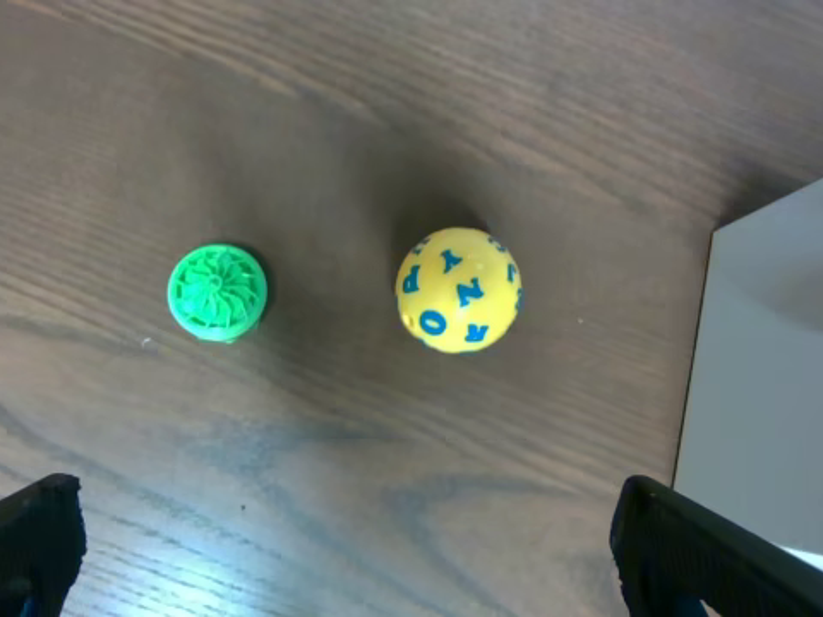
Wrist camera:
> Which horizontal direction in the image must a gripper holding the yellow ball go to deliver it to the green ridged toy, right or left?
left
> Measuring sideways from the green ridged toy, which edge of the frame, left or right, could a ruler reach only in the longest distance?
right
